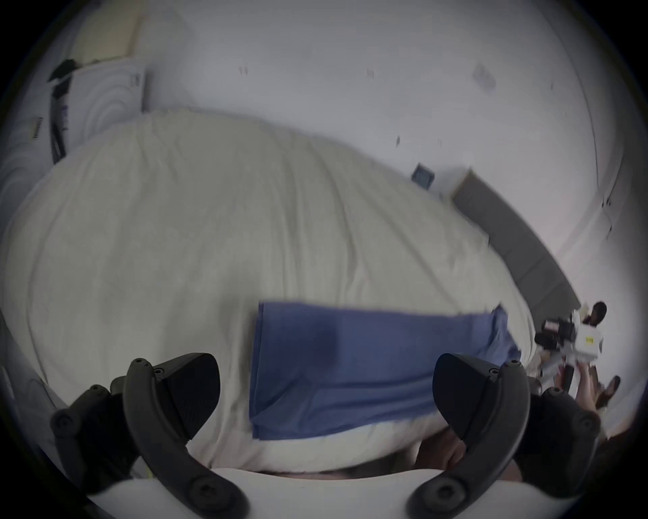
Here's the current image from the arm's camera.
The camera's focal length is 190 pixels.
Of the point at column 465, row 163 and the point at column 293, row 365, the one with the larger depth is the point at column 465, row 163.
The point at column 371, row 204 sits 49.4 cm from the camera.
Measured point to point, the point at column 305, row 358 and the point at column 293, row 365 are 1.5 cm apart.
Depth comparison of the point at column 343, row 196 and the point at column 314, row 384: the farther is the point at column 343, row 196.
The point at column 459, row 141 is at a depth of 93.7 cm.
The camera is separated from the point at column 305, row 358 by 18.7 cm.
The vector from the point at column 314, row 384 to the point at column 459, row 141 has a length of 152.9 cm.
